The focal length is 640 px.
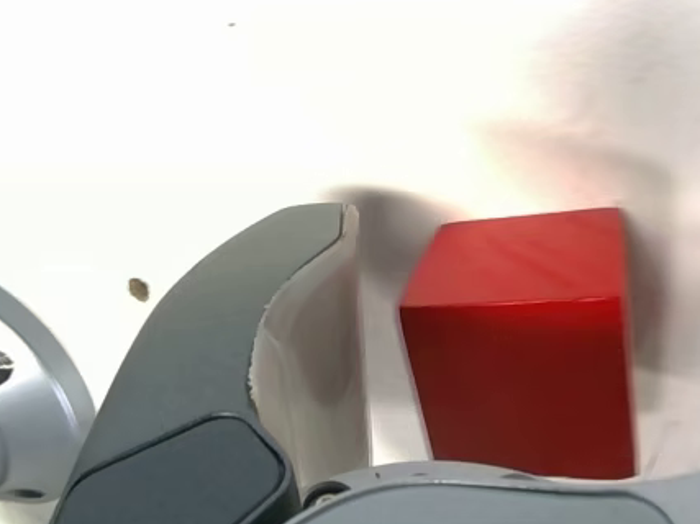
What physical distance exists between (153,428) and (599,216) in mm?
102

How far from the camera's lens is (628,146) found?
0.133m

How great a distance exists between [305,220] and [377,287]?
63mm

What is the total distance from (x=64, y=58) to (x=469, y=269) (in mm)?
122

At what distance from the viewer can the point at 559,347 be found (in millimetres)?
113

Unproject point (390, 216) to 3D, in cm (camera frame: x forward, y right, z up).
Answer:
(15.9, 1.0, 1.1)

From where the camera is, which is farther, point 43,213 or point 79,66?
point 43,213

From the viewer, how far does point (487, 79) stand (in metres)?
0.137

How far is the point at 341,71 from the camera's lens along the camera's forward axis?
14.6cm

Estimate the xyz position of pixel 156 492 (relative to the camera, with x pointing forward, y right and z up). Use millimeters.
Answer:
(67, -20, -24)

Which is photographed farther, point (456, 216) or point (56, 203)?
point (56, 203)

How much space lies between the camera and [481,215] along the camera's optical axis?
0.150 metres

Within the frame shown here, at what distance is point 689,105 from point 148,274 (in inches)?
5.88

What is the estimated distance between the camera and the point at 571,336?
0.112 meters

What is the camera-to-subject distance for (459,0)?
13.2 cm

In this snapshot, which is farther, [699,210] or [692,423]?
[692,423]

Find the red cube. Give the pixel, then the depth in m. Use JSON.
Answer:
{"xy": [530, 346], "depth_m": 0.114}

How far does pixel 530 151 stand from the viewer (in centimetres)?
14.0
